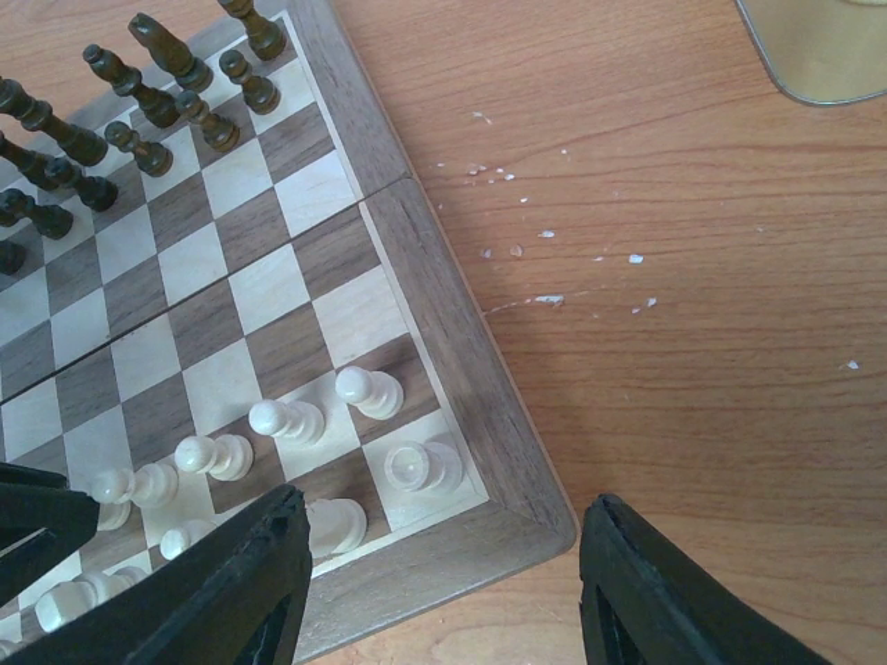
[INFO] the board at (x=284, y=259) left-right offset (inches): 2.6 to the left
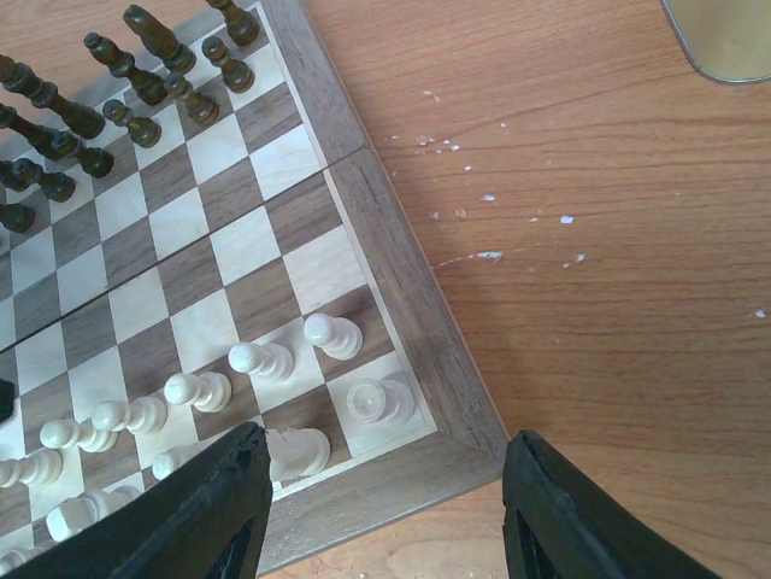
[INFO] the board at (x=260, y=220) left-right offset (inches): 2.4 to the left
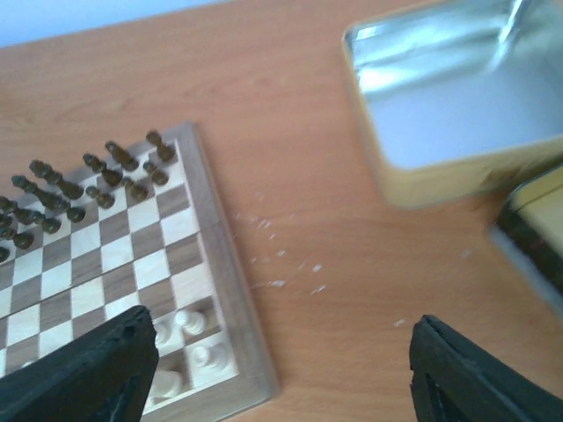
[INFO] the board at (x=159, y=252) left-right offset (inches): 4.3 to the left
